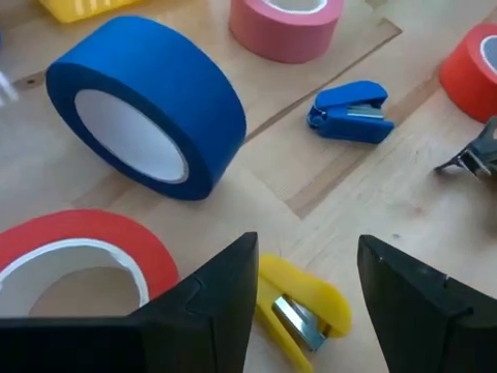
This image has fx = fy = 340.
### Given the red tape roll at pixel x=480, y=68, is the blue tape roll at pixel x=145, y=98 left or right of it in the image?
left

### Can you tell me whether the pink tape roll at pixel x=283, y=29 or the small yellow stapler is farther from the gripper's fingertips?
the pink tape roll

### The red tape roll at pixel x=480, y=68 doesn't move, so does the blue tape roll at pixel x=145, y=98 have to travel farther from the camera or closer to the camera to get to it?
farther

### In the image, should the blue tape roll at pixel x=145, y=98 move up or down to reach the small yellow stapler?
down

